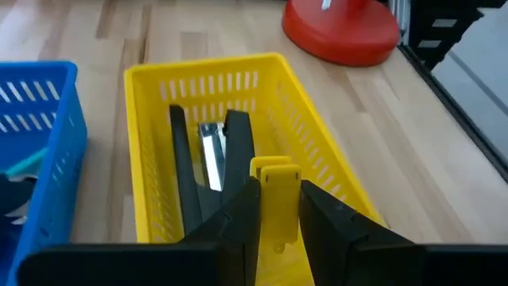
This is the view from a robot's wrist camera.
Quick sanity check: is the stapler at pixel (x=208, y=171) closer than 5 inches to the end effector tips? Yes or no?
yes

